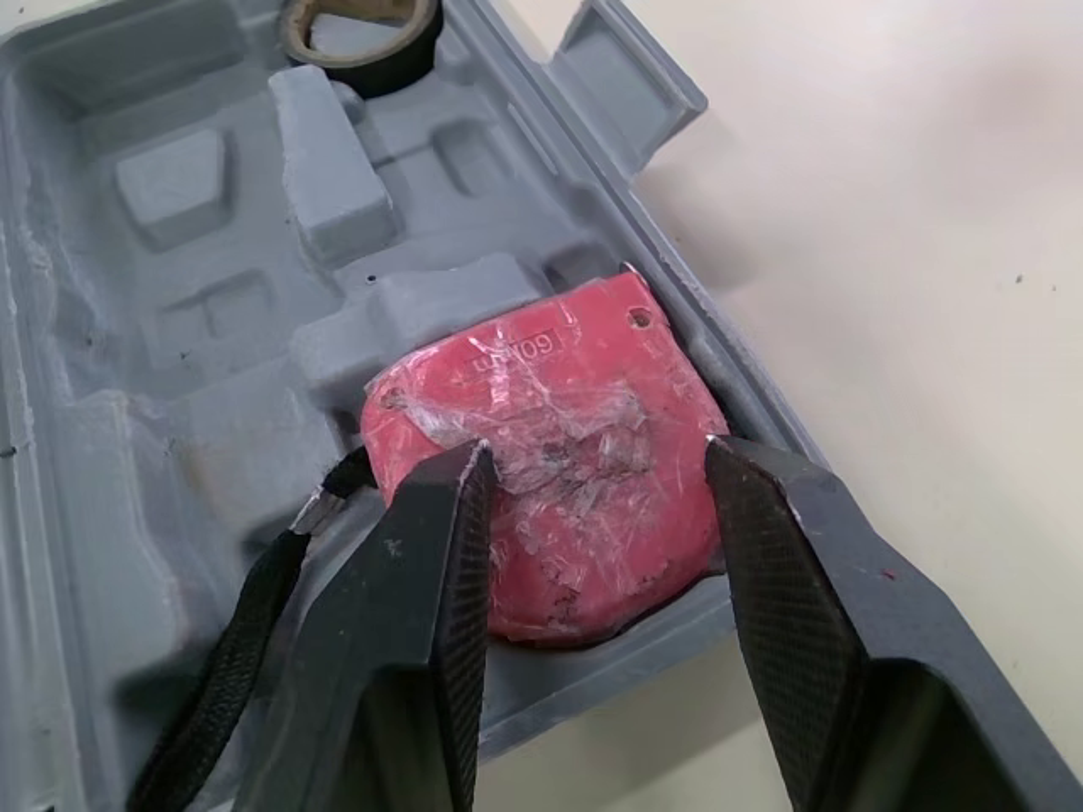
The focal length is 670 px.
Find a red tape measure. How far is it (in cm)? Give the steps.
Location: (550, 457)
Opposite edges: (475, 324), (643, 612)
Apparent span = √((643 − 475)² + (612 − 324)²) = 333 px
Real span ≈ 5.5 cm
Depth = focal length × real span / apparent span = 670 × 5.5 / 333 = 11.1 cm
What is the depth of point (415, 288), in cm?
13.0
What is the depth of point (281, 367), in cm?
13.3
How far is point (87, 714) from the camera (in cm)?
9.9
